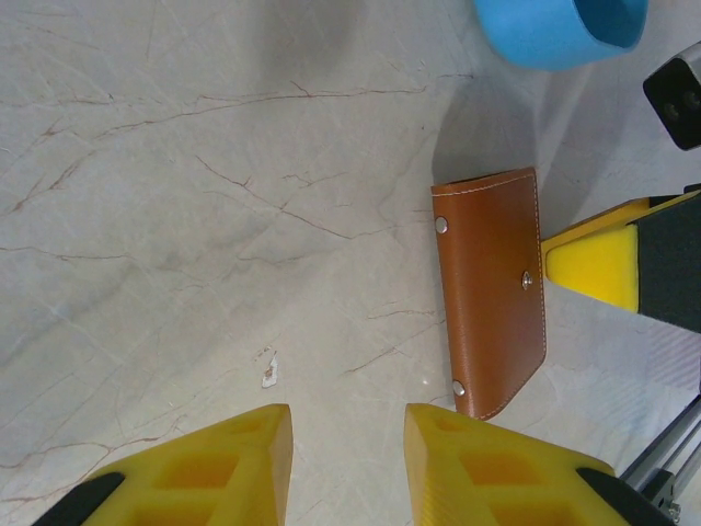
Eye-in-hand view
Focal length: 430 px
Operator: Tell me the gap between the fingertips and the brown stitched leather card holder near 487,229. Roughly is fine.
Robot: 5 inches.
